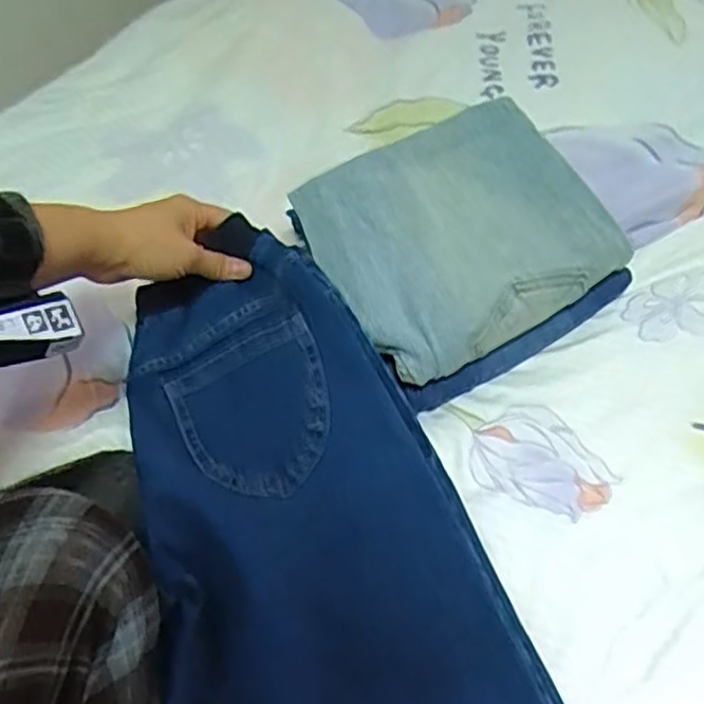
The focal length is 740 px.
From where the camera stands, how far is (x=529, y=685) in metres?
0.394

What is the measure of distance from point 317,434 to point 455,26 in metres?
0.511

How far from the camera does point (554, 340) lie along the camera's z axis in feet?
1.895

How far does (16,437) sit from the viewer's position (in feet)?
1.766

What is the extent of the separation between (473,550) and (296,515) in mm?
114

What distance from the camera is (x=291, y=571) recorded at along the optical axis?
0.455 metres

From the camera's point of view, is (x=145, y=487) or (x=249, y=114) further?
(x=249, y=114)

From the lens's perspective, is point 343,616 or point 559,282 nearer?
point 343,616

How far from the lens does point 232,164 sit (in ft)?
2.376

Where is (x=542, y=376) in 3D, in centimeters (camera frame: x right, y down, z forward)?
(14.0, 1.8, 54.4)

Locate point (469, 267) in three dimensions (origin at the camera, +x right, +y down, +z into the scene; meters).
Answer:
(0.086, -0.061, 0.541)

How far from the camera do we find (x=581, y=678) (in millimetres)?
413

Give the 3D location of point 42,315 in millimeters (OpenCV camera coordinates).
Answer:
(-176, -21, 423)

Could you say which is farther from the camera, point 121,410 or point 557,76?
point 557,76

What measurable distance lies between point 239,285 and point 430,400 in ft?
0.544

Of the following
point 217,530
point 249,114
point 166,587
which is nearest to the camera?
point 166,587

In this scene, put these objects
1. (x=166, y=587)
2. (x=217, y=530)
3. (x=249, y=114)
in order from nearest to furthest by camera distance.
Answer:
(x=166, y=587)
(x=217, y=530)
(x=249, y=114)

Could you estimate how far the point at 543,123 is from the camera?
2.307 feet

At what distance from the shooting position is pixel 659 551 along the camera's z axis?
457 mm

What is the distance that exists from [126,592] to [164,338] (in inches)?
8.90

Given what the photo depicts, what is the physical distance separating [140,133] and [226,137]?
0.287 ft

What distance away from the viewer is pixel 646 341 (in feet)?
1.818

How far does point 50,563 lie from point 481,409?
307mm
